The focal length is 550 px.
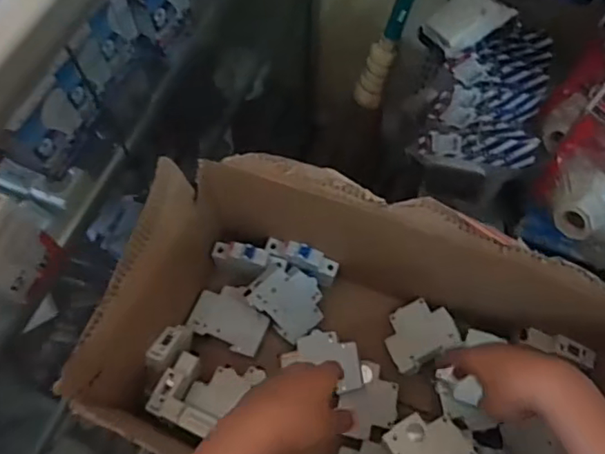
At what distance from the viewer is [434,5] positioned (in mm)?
837

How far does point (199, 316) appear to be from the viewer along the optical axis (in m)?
0.638

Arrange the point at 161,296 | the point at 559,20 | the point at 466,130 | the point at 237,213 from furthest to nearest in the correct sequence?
the point at 559,20, the point at 466,130, the point at 237,213, the point at 161,296

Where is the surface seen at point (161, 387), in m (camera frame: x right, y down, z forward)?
(-0.134, 0.151, 0.553)

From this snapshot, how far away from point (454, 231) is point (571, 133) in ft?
1.195

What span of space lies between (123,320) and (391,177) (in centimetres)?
87.5

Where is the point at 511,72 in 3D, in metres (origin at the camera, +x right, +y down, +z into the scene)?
(0.299, -0.221, 0.758)

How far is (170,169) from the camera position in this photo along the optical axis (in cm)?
52.4

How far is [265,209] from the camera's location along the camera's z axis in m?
0.627

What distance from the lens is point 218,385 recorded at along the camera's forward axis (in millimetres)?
596

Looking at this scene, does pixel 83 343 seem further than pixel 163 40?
No

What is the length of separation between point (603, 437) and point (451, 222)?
181mm

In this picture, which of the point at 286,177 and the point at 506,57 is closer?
the point at 286,177

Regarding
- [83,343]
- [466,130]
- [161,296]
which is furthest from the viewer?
[466,130]

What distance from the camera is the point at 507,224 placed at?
119.4cm

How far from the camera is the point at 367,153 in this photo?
3.572 feet

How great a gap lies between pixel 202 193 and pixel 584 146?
49.3 cm

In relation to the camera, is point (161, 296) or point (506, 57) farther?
point (506, 57)

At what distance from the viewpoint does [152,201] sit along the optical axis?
500mm

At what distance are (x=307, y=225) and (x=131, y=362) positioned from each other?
0.765 feet

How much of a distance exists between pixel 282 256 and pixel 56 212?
311 mm

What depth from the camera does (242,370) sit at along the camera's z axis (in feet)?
2.036

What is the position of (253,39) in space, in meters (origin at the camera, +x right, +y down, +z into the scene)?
(-0.090, -0.352, 1.005)
